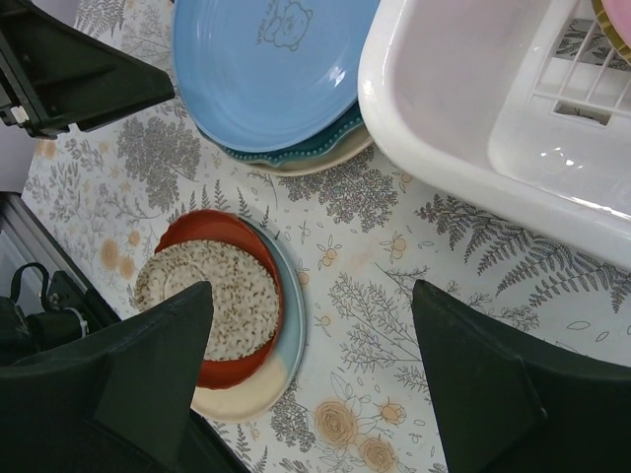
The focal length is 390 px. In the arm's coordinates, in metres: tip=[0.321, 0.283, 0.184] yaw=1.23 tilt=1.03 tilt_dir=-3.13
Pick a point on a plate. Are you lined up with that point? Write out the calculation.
Plate: at (266, 69)
Where the gripper would land if it went straight down: (427, 277)
Offset right in the picture ≈ -0.102 m
Offset up in the picture ≈ 0.160 m
Picture right, in the arm's axes = (cos(yaw), sin(yaw)) = (cos(1.23), sin(1.23)) = (0.334, 0.942)
Picture up, in the arm's axes = (-sin(yaw), cos(yaw)) = (-0.942, 0.334)
Move = offset right * picture right + offset up * picture up = -0.102 * (0.334, 0.942) + 0.160 * (-0.942, 0.334) = (-0.185, -0.043) m
Target = tip + move = (0.321, 0.283) + (-0.185, -0.043) = (0.136, 0.240) m
Length of the move = sqrt((-0.185)^2 + (-0.043)^2) = 0.190 m
Lined up (within 0.02 m)? 0.190 >= 0.02, so no
